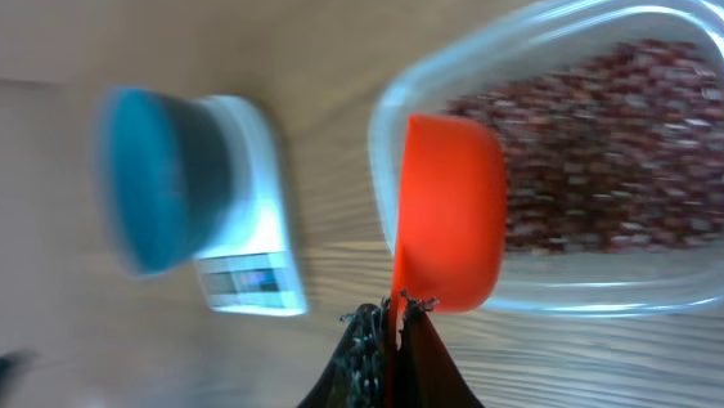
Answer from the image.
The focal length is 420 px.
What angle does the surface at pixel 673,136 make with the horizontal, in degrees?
10

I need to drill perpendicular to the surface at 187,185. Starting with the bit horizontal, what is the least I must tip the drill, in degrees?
14

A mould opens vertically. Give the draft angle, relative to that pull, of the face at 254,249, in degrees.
83

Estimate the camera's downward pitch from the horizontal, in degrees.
44

